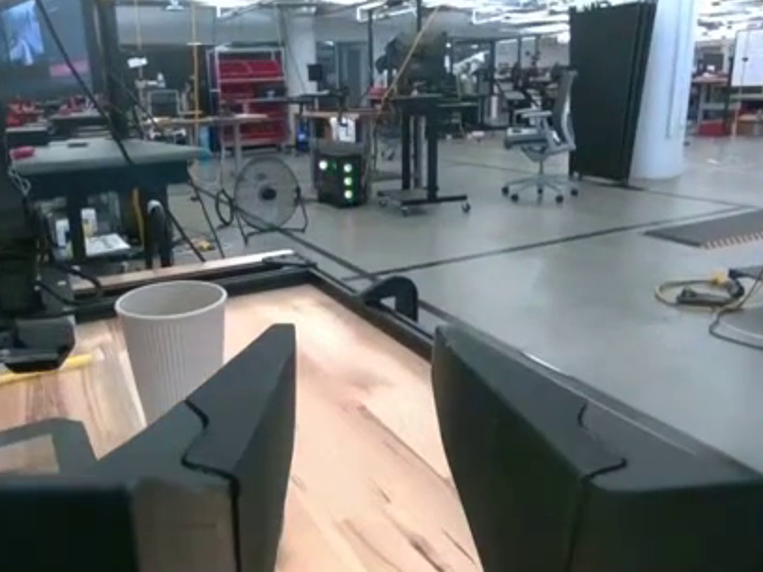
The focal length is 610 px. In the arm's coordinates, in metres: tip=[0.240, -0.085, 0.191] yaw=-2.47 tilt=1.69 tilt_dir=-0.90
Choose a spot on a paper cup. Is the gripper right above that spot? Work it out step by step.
Paper cup: at (169, 346)
Where the gripper would land: below the image
Gap right in the image ≈ -0.113 m
Gap up in the image ≈ 0.295 m
Image right, in the arm's axes = (cos(yaw), sin(yaw)) = (cos(-2.47), sin(-2.47)) = (-0.783, -0.622)
Image up, in the arm's axes = (-sin(yaw), cos(yaw)) = (0.622, -0.783)
Move = gap right × image right + gap up × image up = -0.113 × (-0.783, -0.622) + 0.295 × (0.622, -0.783) = (0.272, -0.161) m
New position = tip + move = (0.240, -0.085) + (0.272, -0.161) = (0.512, -0.246) m
Length of the move = √(0.272² + (-0.161)²) = 0.316 m
Lined up (within 0.02 m)? 0.316 ≥ 0.02, so no
